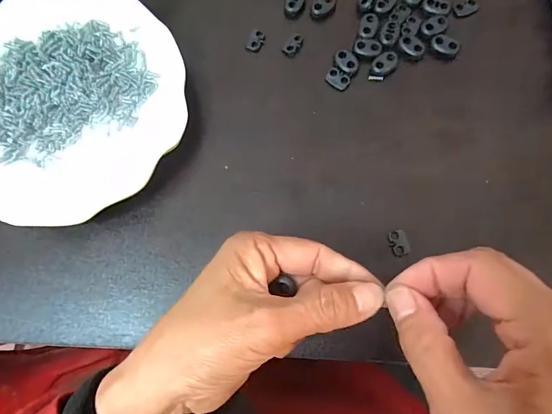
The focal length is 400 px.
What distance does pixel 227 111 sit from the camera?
30.5 cm

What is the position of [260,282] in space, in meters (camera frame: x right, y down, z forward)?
(-0.008, 0.037, 0.199)

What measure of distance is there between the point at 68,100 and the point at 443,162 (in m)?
0.28

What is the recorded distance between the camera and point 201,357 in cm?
17.7

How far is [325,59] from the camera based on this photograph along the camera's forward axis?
0.31m

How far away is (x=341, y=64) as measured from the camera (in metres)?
0.30

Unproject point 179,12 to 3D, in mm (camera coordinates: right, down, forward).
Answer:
(-82, -166, 345)

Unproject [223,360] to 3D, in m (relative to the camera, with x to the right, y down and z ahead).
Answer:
(-0.022, 0.065, 0.173)

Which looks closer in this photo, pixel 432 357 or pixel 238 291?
pixel 432 357

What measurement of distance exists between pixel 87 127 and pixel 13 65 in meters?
0.07

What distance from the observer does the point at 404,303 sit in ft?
0.61

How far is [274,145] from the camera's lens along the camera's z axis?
0.988 ft

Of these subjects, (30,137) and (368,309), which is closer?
(368,309)

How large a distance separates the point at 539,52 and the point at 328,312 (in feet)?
0.87

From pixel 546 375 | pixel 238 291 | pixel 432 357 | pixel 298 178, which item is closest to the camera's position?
pixel 546 375

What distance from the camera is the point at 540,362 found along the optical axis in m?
0.14

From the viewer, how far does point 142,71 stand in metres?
0.30

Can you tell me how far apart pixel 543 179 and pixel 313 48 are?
0.19m

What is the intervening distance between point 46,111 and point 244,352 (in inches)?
9.55

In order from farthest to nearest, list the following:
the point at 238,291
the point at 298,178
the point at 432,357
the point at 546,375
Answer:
the point at 298,178 → the point at 238,291 → the point at 432,357 → the point at 546,375

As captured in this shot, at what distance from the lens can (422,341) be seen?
172mm

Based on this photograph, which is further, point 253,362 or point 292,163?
point 292,163

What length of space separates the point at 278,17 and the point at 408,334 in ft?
0.85
